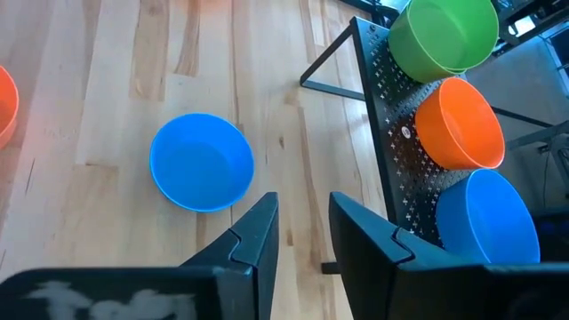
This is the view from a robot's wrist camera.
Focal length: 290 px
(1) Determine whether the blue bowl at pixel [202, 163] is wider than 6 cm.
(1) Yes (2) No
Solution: (1) Yes
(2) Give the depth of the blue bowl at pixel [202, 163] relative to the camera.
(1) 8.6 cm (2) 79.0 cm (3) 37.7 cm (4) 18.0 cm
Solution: (3) 37.7 cm
